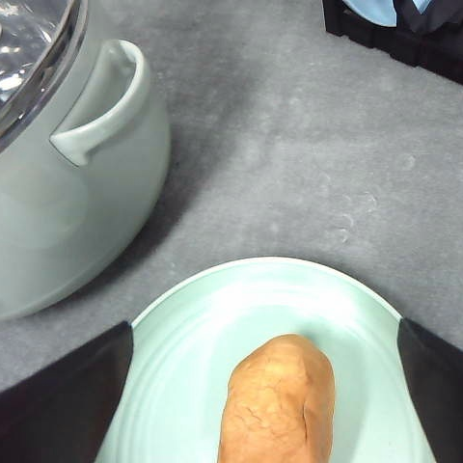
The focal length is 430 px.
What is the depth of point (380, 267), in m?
0.28
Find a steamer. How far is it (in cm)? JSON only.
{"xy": [37, 213], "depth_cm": 23.5}
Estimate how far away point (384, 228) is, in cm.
29.2
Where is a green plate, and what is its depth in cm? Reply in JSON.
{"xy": [191, 338], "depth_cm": 27.6}
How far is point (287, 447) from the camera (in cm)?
18.9
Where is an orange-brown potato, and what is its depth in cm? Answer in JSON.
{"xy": [279, 399], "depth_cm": 19.9}
